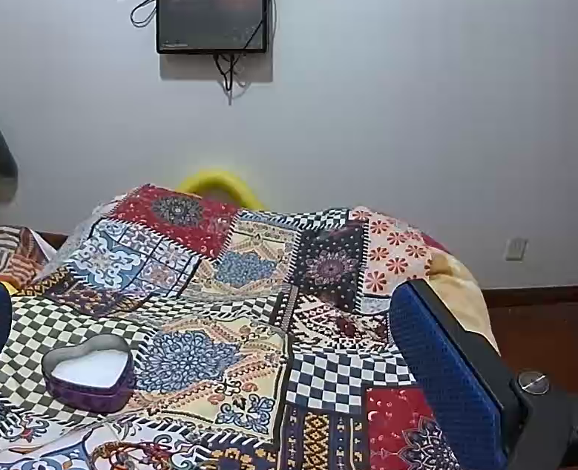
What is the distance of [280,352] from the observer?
20.10 inches

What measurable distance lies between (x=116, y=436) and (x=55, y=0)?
1729 mm

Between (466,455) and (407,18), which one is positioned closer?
(466,455)

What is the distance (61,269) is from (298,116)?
1113 mm

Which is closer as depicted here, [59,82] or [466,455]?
[466,455]

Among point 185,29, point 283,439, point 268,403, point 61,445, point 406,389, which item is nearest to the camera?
point 61,445

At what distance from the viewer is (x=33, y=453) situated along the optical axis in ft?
1.037

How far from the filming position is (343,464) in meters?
0.390

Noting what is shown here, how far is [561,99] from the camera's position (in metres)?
1.507

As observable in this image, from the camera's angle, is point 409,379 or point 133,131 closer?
point 409,379

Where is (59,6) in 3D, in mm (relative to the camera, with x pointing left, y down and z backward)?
(879, -885, -1466)

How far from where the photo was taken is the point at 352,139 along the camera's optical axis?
1612mm

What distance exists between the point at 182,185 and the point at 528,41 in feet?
4.727

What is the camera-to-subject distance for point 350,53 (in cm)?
149.8

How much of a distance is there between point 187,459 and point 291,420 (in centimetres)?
12.0

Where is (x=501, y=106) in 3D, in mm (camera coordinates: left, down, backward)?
(-812, -432, -1533)

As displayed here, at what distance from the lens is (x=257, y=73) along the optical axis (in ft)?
5.057

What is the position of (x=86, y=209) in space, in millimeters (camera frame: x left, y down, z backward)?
(835, -90, -1772)

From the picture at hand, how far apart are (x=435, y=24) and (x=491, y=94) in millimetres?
329

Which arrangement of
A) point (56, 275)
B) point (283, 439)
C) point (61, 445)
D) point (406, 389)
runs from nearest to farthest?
point (61, 445) < point (283, 439) < point (406, 389) < point (56, 275)

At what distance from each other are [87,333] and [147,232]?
0.368 meters

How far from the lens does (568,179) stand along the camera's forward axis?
5.314 ft

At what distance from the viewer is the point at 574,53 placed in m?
1.436
